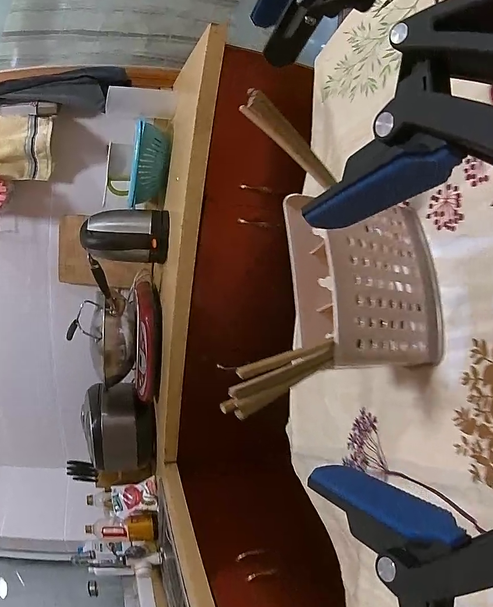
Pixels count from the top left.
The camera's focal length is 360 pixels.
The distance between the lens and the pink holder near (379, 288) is 32.0 centimetres.
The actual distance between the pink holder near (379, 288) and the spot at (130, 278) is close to 107.0 centimetres.
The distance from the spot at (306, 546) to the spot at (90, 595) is 91.6 centimetres.
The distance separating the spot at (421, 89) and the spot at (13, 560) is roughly 185.1 centimetres.
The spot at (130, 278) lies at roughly 124.0 centimetres from the camera.
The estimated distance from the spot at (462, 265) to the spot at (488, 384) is 12.1 centimetres.
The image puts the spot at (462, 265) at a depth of 31.8 centimetres.
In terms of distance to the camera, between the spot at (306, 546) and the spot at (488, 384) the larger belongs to the spot at (306, 546).
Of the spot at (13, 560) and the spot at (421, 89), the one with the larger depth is the spot at (13, 560).
